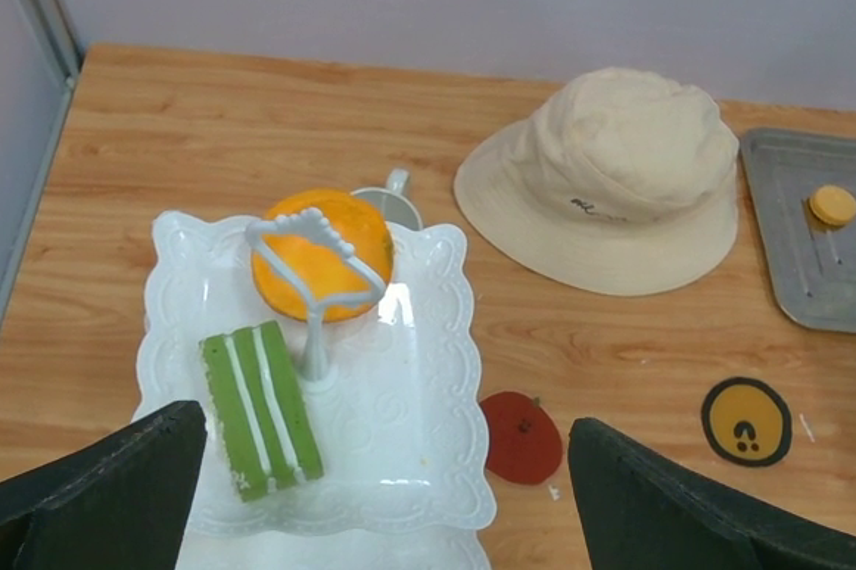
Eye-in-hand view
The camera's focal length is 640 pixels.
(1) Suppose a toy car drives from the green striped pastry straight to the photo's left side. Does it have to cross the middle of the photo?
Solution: No
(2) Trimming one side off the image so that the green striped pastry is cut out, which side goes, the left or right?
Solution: Left
